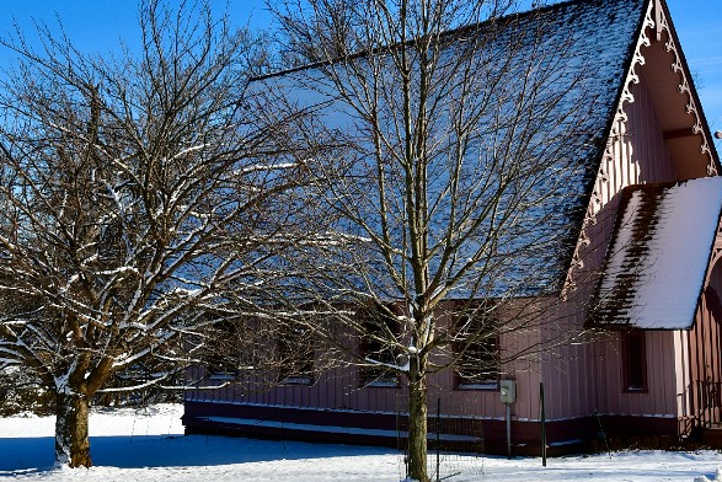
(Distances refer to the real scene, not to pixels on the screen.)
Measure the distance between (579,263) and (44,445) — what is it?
1158 cm

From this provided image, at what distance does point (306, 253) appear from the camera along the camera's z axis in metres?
15.0

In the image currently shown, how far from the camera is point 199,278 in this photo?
17.0 metres

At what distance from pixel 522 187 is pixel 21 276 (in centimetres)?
726

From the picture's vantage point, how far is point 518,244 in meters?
18.0

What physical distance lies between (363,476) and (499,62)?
29.2 ft

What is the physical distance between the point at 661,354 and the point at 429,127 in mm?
7747

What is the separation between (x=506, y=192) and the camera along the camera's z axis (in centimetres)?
1652

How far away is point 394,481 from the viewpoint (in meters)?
14.5

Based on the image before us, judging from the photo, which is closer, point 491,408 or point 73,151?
point 73,151

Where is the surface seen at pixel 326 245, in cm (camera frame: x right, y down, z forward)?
(-50, 6, 1467)

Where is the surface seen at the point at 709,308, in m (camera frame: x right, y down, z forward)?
(7.02, 1.34, 20.68)

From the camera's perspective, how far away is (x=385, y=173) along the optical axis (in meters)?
15.2

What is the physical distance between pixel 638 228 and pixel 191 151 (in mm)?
9401

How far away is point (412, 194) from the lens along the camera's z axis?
14.0m

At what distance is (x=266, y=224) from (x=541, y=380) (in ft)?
20.2

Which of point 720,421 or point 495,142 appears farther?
point 720,421

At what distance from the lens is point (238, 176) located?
15.3m

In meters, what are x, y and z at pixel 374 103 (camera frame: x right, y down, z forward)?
(0.18, -1.84, 13.54)

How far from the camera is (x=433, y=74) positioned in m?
14.0

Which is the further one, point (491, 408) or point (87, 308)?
point (491, 408)
